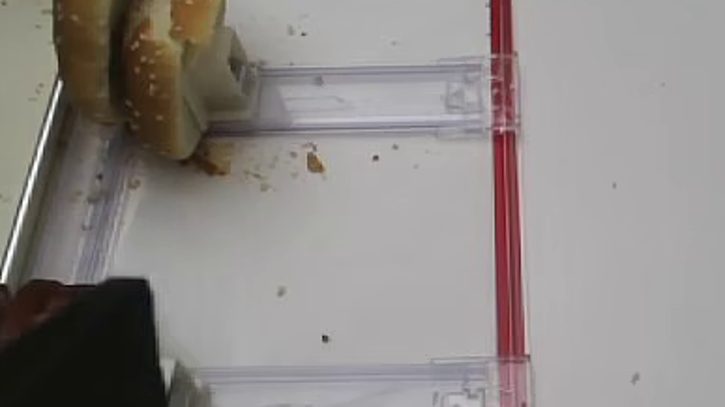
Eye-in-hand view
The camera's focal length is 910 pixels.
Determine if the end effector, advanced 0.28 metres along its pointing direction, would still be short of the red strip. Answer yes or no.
no
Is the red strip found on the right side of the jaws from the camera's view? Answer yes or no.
yes
